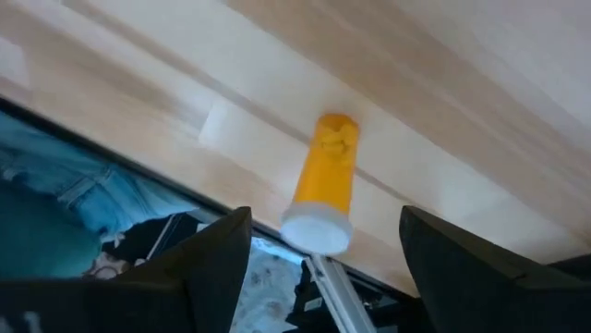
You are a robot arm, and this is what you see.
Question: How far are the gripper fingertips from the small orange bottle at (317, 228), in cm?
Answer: 0.6 cm

